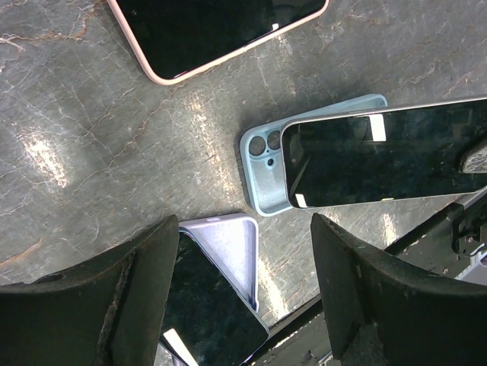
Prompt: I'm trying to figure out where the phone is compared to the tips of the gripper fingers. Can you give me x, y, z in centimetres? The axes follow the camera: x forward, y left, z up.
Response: (5.6, -9.4, 3.5)

